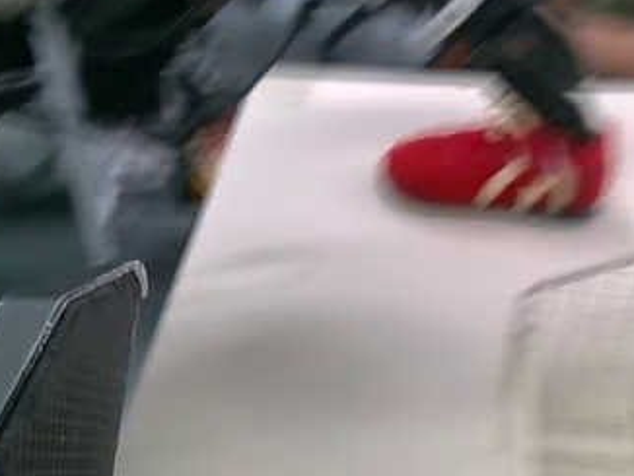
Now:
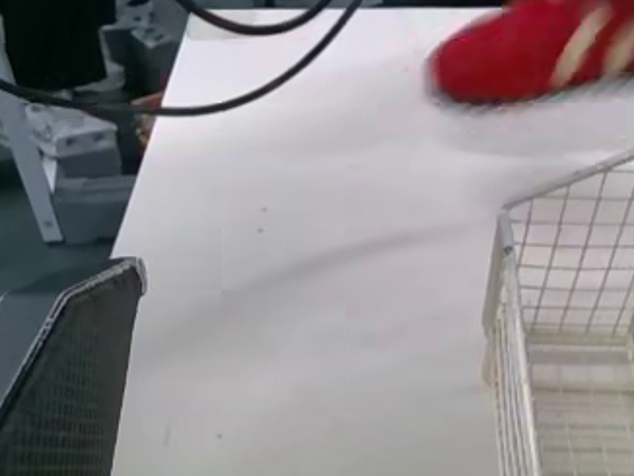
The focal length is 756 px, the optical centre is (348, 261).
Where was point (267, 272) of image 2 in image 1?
[307, 327]
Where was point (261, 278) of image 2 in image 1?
[301, 332]
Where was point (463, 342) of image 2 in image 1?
[481, 406]
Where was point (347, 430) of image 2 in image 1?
out of view
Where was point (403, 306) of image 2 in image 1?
[428, 367]
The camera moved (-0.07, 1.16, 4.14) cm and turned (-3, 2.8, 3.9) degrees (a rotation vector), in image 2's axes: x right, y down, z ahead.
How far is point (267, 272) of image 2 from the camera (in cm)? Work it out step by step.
Match in image 1: (307, 327)
Lens distortion: small
Corrected for the turn = (307, 327) rotated by (3, -2.8, -3.9) degrees = (273, 291)
Parallax in y = 291 - 272 = 19 px
Pixels from centre = 291 - 261 = 30 px
Depth = (focal length * move down - pixels from centre * move ahead) / parallax = (756 * 1.16 - 30 * 4.14) / 19 = (876.96 - 124.2) / 19 = 752.76 / 19 = 39.6 cm
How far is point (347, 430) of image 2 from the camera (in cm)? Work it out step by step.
Match in image 1: out of view, so can't triangulate
Depth: about 33.0 cm
